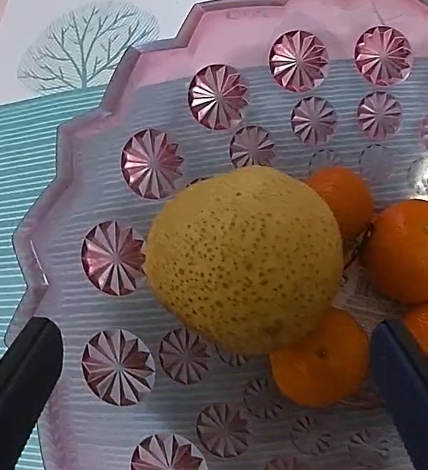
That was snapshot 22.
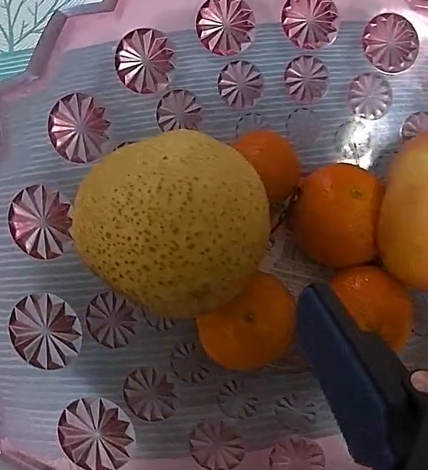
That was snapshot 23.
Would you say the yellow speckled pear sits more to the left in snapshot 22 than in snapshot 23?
no

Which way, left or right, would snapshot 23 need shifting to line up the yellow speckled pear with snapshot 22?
right

